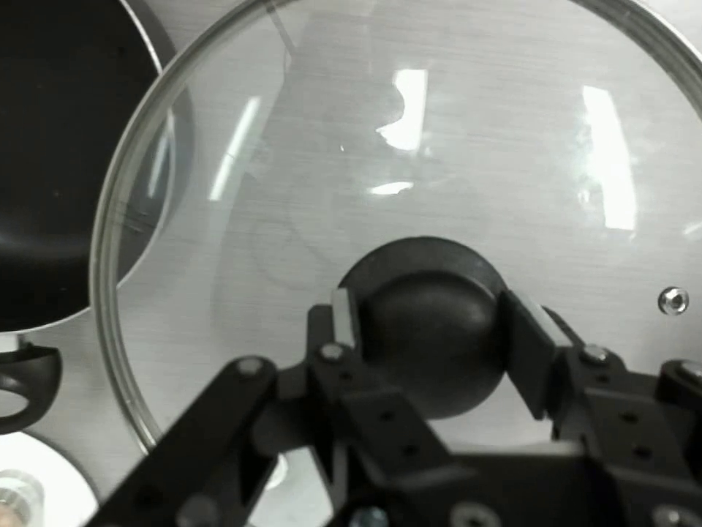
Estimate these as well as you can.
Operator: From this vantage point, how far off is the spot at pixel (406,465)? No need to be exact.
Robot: 9 centimetres
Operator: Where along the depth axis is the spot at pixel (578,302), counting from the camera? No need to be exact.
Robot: 47 centimetres
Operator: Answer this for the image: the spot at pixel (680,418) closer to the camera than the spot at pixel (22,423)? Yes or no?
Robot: yes
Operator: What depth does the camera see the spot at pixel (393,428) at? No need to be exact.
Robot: 9 centimetres
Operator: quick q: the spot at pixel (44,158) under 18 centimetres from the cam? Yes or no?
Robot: no
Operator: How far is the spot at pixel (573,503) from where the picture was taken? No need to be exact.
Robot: 9 centimetres
